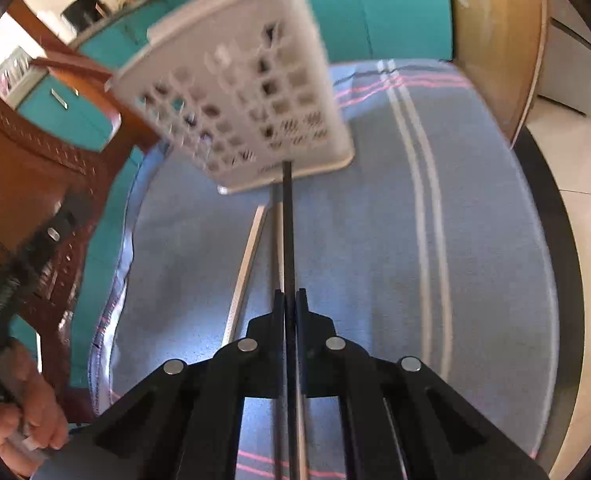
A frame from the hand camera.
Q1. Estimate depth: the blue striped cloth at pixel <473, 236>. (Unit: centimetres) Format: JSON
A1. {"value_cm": 13.1}

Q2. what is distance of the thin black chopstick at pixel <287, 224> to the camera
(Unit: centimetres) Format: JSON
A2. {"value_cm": 17.3}

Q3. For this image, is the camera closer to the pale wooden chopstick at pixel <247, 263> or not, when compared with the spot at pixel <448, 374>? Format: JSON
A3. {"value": false}

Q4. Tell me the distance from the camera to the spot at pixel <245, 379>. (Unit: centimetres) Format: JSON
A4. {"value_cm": 7.0}

